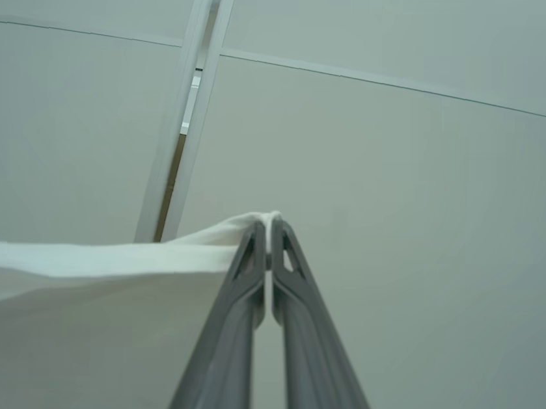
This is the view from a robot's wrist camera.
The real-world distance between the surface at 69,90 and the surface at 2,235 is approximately 0.337 metres.
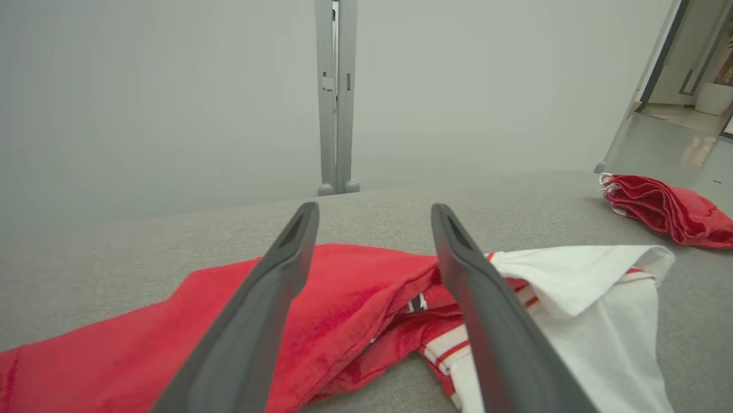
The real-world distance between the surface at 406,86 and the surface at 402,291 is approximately 0.585 metres.
